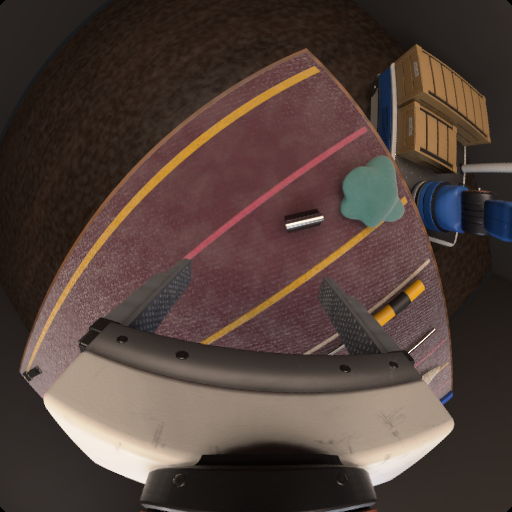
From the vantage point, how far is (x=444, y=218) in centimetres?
54.5

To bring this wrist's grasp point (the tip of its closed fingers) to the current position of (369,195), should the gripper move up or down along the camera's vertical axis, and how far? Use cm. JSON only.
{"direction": "up", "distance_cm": 11.6}

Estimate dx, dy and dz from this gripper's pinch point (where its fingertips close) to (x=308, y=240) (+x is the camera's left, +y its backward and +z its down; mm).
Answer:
(-80, -119, -47)

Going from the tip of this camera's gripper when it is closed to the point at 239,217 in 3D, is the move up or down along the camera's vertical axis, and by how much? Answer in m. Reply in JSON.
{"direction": "up", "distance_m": 0.080}

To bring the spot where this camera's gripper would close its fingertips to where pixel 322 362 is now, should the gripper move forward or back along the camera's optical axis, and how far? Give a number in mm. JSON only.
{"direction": "back", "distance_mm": 136}

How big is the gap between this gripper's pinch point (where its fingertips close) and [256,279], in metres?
0.14

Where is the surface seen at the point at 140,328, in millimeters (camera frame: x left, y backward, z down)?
(63, -102, 40)

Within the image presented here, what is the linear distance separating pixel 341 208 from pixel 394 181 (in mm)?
112

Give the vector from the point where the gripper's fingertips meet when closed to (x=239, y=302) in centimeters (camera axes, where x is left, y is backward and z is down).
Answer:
(2.8, -14.5, 5.4)

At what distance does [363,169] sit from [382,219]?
0.09m

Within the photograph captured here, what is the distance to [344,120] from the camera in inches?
10.85

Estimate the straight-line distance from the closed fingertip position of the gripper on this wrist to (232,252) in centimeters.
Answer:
13.2

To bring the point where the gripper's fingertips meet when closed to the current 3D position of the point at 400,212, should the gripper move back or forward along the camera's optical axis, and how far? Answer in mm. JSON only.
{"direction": "forward", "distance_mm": 99}

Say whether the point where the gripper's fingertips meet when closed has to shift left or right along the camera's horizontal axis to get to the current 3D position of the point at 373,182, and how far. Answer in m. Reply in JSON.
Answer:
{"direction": "right", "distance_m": 0.180}

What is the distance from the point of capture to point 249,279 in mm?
342

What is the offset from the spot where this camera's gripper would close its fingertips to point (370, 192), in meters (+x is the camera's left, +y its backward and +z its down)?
(-0.175, -0.082, -0.120)

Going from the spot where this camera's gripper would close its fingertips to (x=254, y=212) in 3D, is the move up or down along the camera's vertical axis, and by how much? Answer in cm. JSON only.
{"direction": "up", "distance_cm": 8.8}

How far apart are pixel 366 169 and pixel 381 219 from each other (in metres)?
0.08

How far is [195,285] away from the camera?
1.130ft

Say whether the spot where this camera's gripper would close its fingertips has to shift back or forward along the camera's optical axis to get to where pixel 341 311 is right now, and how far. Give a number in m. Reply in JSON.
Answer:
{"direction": "back", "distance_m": 0.055}
